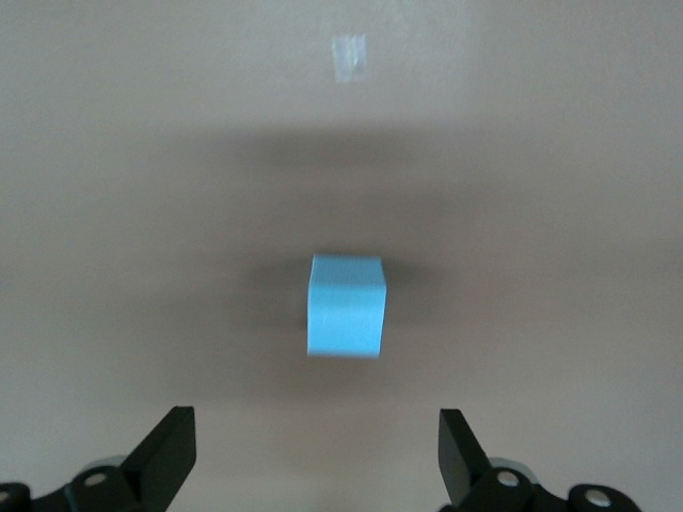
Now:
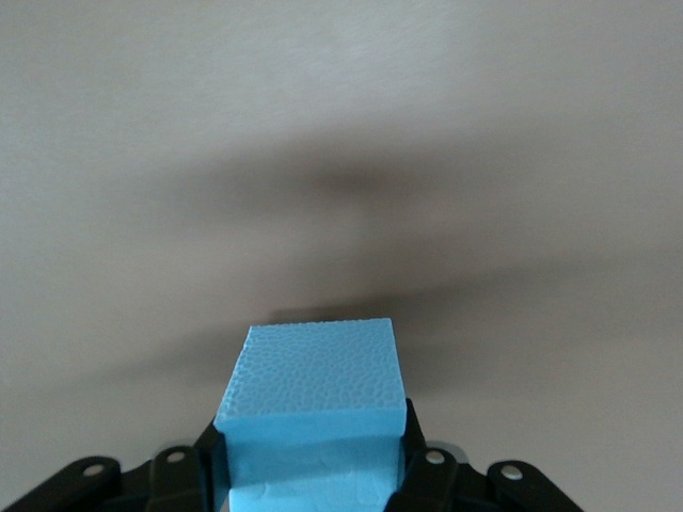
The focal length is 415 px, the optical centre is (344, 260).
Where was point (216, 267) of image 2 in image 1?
[310, 218]
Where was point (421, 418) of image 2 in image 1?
[399, 327]
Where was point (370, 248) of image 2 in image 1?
[396, 225]
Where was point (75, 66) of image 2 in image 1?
[269, 99]
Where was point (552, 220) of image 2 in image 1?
[492, 229]
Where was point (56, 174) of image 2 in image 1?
[239, 151]
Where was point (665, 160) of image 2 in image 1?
[552, 211]
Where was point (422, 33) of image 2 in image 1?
[448, 124]
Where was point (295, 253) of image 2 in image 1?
[355, 220]
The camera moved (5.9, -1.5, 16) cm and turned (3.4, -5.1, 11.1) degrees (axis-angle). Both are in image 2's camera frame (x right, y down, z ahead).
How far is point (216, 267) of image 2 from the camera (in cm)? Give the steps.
In image 1: (310, 218)
Lens distortion: small
Corrected for the turn = (310, 218) rotated by (-3.4, 5.1, -11.1) degrees = (342, 246)
Shift in x = 342 − 216 = 126 px
Pixels from centre = 342 − 344 = -2 px
Depth = (focal length × move right − pixels from centre × move ahead) ÷ shift = (415 × 5.9 − (-2) × 16) ÷ 126 = (2448.5 − (-32)) ÷ 126 = 2480.5 ÷ 126 = 19.7 cm
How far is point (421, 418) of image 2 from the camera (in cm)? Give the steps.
In image 1: (399, 327)
Lens distortion: small
Corrected for the turn = (399, 327) rotated by (-3.4, 5.1, -11.1) degrees = (452, 338)
Shift in y = 338 − 418 = -80 px
Pixels from centre = 338 − 260 = 78 px
Depth = (focal length × move down − pixels from centre × move ahead) ÷ shift = (415 × (-1.5) − 78 × 16) ÷ (-80) = (-622.5 − 1248) ÷ (-80) = -1870.5 ÷ (-80) = 23.4 cm
